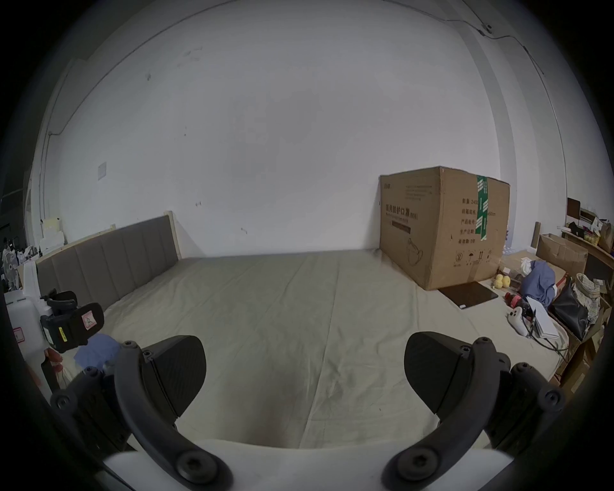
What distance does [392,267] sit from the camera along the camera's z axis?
891 mm

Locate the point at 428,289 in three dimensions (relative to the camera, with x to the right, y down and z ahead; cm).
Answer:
(51.0, 18.1, 64.0)

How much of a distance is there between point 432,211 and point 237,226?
1129 mm

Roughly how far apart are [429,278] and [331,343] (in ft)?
1.60

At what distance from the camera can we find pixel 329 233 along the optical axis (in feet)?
3.94

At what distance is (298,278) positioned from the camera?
83.8 centimetres

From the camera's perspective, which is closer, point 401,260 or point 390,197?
point 401,260

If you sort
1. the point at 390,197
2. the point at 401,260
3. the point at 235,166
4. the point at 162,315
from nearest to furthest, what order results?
the point at 162,315 < the point at 401,260 < the point at 390,197 < the point at 235,166

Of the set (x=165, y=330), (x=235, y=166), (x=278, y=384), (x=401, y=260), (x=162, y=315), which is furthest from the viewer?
(x=235, y=166)

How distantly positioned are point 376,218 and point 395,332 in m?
0.87

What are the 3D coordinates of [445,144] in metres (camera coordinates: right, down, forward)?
(1.059, -0.773, 0.977)

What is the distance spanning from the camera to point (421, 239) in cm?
68.8

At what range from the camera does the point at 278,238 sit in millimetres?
1209

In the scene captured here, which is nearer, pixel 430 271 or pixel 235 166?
pixel 430 271

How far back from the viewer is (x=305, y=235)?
3.950 feet

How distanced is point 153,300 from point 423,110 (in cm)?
203.5

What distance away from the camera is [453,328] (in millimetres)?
408

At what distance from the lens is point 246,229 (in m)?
1.19

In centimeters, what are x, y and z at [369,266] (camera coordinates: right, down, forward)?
(33.0, 10.8, 92.1)

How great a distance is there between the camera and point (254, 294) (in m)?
0.71

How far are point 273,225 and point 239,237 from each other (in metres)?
0.26

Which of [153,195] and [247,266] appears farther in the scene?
[153,195]

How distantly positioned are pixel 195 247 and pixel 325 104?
4.500 feet
